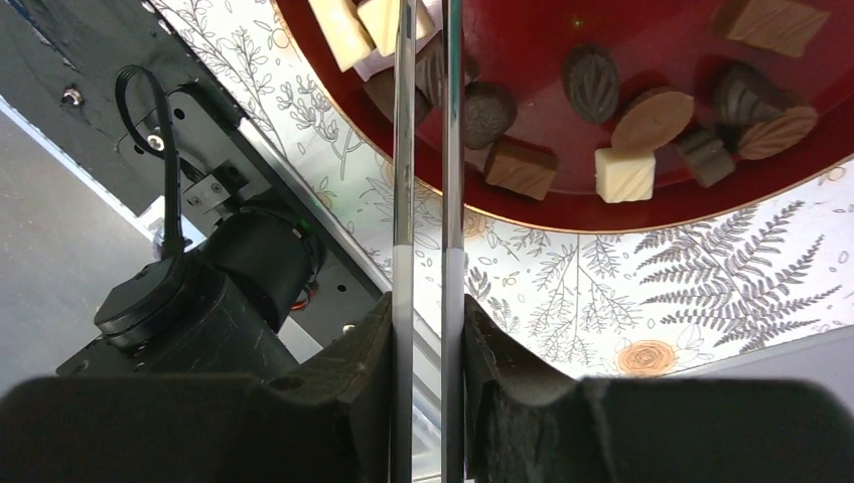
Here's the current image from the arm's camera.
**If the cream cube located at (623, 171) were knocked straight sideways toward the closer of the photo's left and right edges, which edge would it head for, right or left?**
Right.

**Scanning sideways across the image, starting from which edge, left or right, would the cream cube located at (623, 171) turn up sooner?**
Right.

